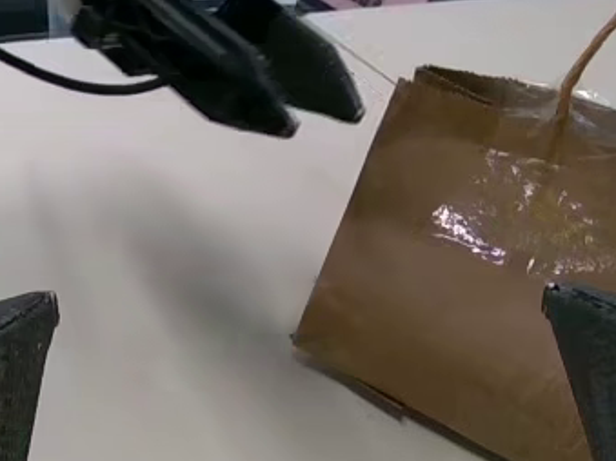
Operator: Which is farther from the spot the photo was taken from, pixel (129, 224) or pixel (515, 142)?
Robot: Pixel (129, 224).
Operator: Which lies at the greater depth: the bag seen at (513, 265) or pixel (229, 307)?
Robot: Pixel (229, 307).
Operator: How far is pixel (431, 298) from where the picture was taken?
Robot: ~0.295m.
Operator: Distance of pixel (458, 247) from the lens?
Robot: ~0.296m.
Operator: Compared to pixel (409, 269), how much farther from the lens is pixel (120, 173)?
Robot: ~0.162m.
